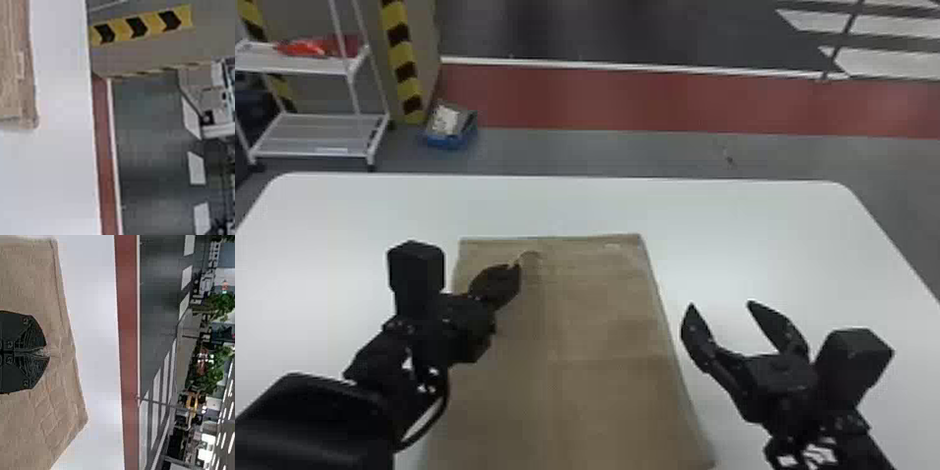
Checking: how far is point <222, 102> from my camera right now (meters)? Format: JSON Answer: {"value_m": 8.96}
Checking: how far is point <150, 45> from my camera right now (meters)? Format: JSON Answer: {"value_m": 2.45}
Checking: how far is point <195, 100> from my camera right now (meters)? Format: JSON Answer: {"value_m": 7.96}
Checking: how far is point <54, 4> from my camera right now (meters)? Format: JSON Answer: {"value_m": 0.55}
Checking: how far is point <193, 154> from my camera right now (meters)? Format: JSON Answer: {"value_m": 7.22}
